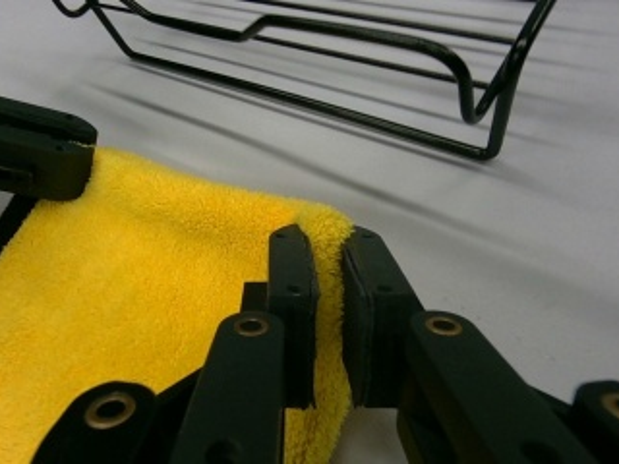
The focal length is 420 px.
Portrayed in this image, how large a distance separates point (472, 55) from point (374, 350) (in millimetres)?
139

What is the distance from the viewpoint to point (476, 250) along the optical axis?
0.13 m

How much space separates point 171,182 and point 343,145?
65 millimetres

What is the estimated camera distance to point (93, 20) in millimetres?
262

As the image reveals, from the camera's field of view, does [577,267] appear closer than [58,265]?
Yes

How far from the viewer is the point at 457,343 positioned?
6.5cm

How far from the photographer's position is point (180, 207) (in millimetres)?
131

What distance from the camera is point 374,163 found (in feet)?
0.50

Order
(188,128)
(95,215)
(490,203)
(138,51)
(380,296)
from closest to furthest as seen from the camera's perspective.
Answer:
(380,296) < (490,203) < (95,215) < (188,128) < (138,51)

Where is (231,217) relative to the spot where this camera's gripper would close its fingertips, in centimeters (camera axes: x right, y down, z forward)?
(-2.4, -1.1, 0.6)

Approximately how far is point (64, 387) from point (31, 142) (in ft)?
0.28

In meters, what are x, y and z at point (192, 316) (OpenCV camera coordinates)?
(-0.034, 0.024, 0.120)

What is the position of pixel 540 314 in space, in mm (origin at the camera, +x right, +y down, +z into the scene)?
(62, 22, 116)

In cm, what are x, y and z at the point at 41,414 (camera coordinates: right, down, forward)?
(-7.3, 5.0, 10.9)

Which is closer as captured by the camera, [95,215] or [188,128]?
[95,215]

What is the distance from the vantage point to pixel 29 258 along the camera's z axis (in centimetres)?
15.4

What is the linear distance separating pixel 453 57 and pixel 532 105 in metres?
0.07

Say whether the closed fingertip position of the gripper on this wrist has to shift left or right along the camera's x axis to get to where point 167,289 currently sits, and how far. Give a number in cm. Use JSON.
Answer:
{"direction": "left", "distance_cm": 4.6}

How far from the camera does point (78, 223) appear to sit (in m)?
0.16

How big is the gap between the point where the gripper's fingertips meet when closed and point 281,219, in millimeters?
14

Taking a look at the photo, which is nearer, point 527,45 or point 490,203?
point 527,45

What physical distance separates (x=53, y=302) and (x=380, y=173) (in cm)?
12.2

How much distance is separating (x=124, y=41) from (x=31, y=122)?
9.3cm

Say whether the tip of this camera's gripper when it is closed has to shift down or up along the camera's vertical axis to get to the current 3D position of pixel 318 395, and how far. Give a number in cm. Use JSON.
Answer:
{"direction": "down", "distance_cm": 2.8}

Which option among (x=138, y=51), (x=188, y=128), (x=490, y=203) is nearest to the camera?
(x=490, y=203)

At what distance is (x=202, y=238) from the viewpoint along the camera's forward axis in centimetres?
12.8

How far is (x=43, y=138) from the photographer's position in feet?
0.48
